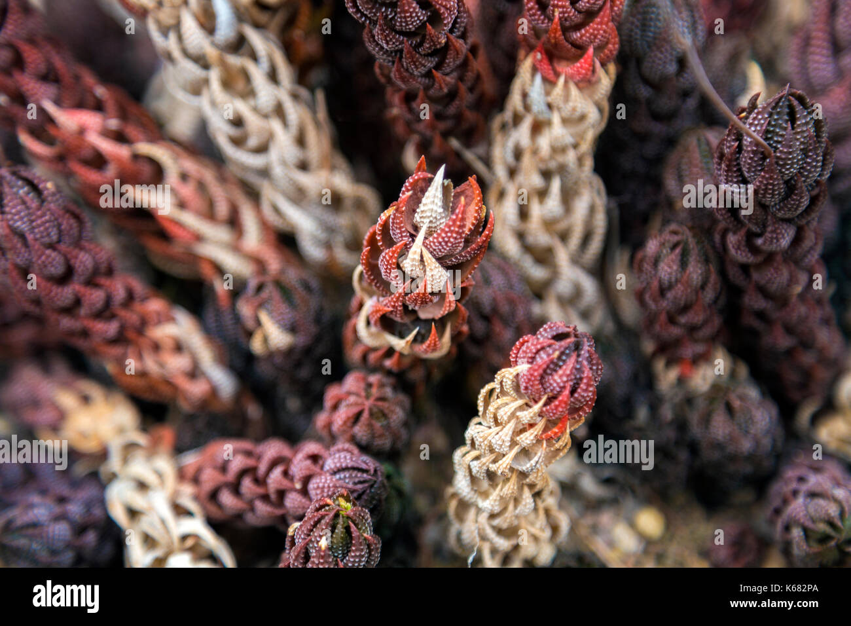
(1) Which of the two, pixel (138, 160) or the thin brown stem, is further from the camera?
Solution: pixel (138, 160)
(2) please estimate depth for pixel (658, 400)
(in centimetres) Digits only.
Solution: 30.0
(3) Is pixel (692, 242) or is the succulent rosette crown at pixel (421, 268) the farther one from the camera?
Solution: pixel (692, 242)
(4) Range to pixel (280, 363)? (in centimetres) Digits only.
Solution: 30.0
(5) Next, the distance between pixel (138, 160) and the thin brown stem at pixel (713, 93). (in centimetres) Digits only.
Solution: 17.3
